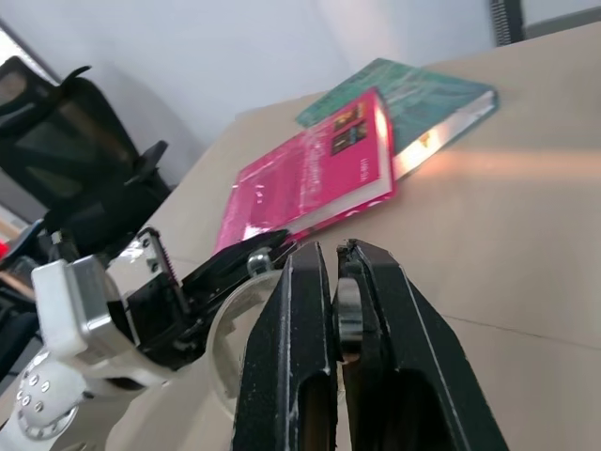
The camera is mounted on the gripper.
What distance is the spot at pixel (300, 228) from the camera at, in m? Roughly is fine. 0.40 m
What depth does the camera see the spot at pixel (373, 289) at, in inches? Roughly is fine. 3 in
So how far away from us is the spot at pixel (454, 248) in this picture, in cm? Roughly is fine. 31 cm
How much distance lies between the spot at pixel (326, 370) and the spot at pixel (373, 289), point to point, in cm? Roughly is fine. 2 cm
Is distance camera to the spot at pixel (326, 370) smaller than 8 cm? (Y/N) Y
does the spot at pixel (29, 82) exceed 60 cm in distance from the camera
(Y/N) Y
